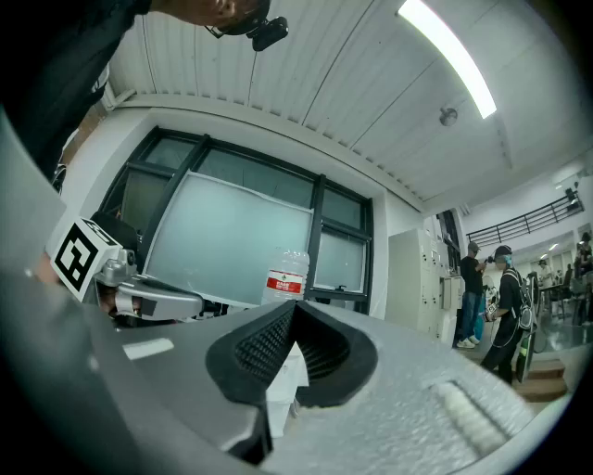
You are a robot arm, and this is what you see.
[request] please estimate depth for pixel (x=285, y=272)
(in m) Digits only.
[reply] 0.73
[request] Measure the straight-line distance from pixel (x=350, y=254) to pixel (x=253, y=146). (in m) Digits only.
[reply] 1.89
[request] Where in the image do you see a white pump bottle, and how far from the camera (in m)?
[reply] not in view
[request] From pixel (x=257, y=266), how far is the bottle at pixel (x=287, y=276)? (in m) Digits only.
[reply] 0.73
